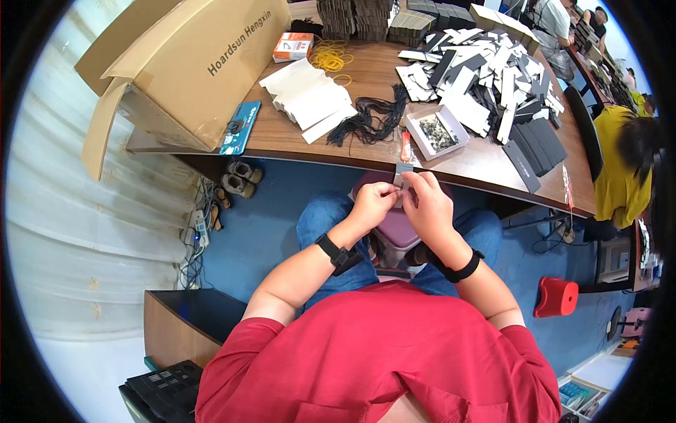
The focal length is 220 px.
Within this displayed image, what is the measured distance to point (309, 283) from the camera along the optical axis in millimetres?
366

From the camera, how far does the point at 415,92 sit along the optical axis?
0.43 metres

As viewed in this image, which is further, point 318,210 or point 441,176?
point 318,210

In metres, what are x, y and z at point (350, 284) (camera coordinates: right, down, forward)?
(0.030, 0.190, 0.494)

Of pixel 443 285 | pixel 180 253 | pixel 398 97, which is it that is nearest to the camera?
pixel 398 97

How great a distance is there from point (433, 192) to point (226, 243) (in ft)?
4.14

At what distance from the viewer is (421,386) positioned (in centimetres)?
13.2

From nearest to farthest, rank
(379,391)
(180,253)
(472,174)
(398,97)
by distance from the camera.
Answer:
(379,391)
(472,174)
(398,97)
(180,253)

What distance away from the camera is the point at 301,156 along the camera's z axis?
437 millimetres

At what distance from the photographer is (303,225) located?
21.82 inches

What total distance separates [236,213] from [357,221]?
3.651 ft

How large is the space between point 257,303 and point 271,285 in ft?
0.14

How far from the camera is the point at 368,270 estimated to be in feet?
1.78

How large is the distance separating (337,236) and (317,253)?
46 millimetres

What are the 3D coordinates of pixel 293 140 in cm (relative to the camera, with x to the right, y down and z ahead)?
(-9.3, -13.5, 44.1)

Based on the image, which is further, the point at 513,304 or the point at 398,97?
the point at 398,97

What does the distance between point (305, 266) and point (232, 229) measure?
1.07 metres

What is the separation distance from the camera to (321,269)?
0.37 m

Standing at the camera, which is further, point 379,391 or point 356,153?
point 356,153

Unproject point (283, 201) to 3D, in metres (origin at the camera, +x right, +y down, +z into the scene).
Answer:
(-0.311, -0.017, 1.234)

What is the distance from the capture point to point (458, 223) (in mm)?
531

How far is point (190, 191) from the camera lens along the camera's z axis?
1162 mm

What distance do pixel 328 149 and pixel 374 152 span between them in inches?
3.56
